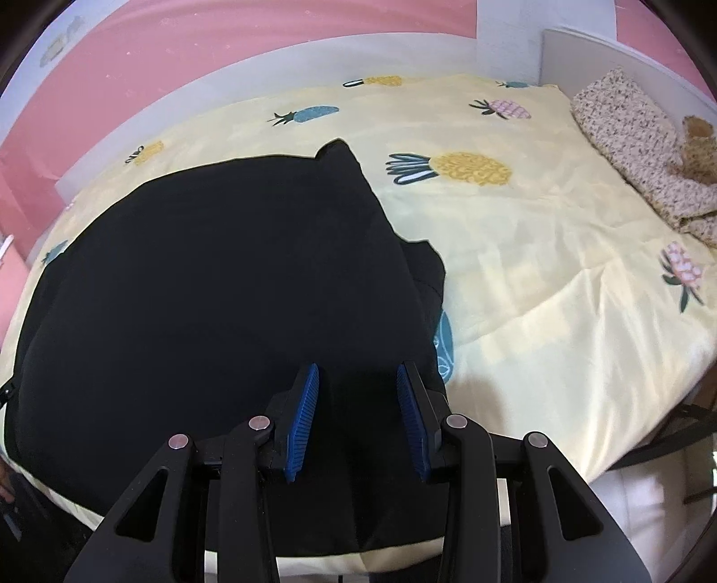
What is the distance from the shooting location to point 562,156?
1.178 ft

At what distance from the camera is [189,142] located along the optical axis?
52.8cm

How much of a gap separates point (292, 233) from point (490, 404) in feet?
0.551

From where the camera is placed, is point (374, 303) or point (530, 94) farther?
point (530, 94)

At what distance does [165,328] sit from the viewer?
0.148 meters

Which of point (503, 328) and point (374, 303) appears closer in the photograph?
point (374, 303)

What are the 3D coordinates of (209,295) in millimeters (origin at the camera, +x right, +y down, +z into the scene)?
(-93, -4, 158)

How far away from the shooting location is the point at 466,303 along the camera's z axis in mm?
197

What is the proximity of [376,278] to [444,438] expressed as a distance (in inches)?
4.01

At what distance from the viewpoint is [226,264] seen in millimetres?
168

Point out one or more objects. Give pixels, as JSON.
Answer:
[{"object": "brown soft toy", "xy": [694, 148]}, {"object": "white headboard", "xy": [583, 50]}, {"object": "speckled knitted pillow", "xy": [636, 148]}]

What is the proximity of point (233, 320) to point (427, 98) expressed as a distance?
67.6cm

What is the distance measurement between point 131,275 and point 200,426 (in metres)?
0.140

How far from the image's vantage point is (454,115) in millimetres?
456

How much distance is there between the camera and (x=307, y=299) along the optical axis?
6.04 inches

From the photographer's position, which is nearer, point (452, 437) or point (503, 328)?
point (452, 437)

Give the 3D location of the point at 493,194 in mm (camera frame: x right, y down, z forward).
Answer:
(162, -125, 281)

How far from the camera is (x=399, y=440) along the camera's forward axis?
0.378 feet
